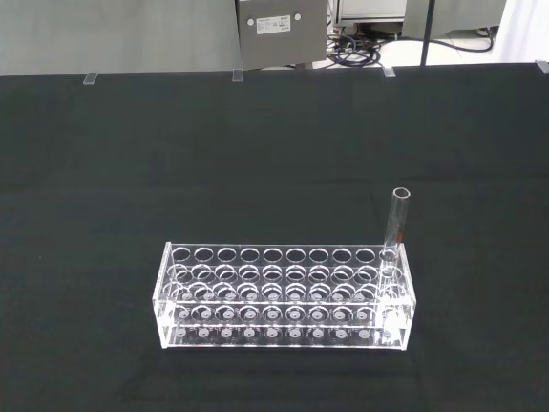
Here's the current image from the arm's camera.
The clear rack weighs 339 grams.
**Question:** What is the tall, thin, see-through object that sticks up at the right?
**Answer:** It is a glass test tube.

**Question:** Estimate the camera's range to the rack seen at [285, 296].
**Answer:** 59.2 centimeters.

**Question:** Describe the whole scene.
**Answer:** A clear plastic rack with rows of round holes stands on a surface covered in black cloth, and a single glass test tube sits in its right end. Behind the table are grey panels and a tangle of dark cables.

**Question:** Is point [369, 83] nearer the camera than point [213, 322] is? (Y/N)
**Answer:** N.

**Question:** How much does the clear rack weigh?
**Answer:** The clear rack weighs 339 grams.

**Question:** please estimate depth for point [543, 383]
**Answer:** 56.7 centimeters.

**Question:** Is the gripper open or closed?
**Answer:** Can't tell; no gripper is visible.

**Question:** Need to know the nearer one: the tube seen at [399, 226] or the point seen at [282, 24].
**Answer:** The tube.

